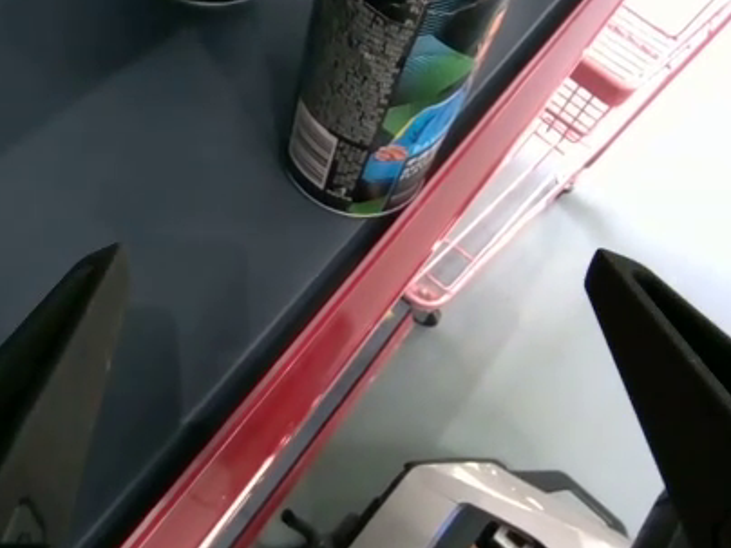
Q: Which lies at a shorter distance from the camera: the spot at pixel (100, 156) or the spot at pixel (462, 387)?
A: It looks like the spot at pixel (100, 156) is nearer.
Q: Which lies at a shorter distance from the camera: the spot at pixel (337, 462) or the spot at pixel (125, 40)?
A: It looks like the spot at pixel (125, 40) is nearer.
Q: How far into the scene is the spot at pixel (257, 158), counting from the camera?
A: Estimated at 0.263m.
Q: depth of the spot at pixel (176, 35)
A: Estimated at 0.286m.
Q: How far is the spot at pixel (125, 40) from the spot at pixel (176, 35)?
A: It's about 0.024m.
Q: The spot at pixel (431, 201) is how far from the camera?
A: Looks like 0.282m.
